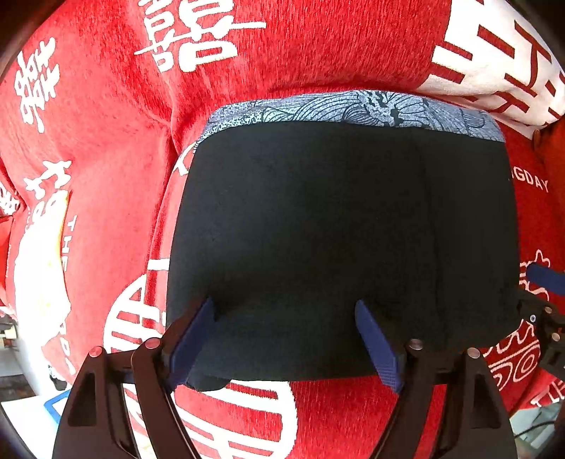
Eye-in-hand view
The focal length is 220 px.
How far away does the spot at pixel column 355, row 293 sit from the point where this was shot? In cm, please. Use a full sentence.
The range from the camera to the spot at pixel column 355, row 293 is 11.1 cm.

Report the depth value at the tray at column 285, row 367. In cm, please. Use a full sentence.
I can't see the tray here.

Find the pants. Give the pixel, then the depth in cm.
column 335, row 240, 11.8 cm

